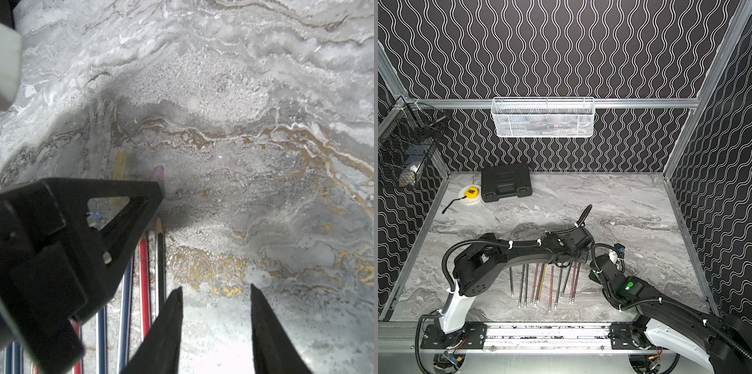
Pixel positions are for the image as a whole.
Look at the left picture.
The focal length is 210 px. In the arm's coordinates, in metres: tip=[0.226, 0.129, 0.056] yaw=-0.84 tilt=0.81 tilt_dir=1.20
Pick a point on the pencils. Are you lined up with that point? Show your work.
Pencils: pixel (144, 274)
Spot straight below the gripper: (219, 302)
Offset right in the image ≈ -0.088 m
Offset up in the image ≈ -0.002 m
Image right, in the arm's axes = (cos(yaw), sin(yaw)) = (cos(-0.84), sin(-0.84)) = (0.667, -0.745)
Image up, in the arm's axes = (-sin(yaw), cos(yaw)) = (0.745, 0.667)
Move = offset right * image right + offset up * image up = -0.088 * (0.667, -0.745) + (-0.002) * (0.745, 0.667) = (-0.060, 0.064) m
New position = tip + move = (0.226, 0.129) + (-0.060, 0.064) = (0.166, 0.193) m
Length of the move = sqrt((-0.060)^2 + 0.064^2) = 0.088 m
Lined up (within 0.02 m)? 0.088 >= 0.02, so no
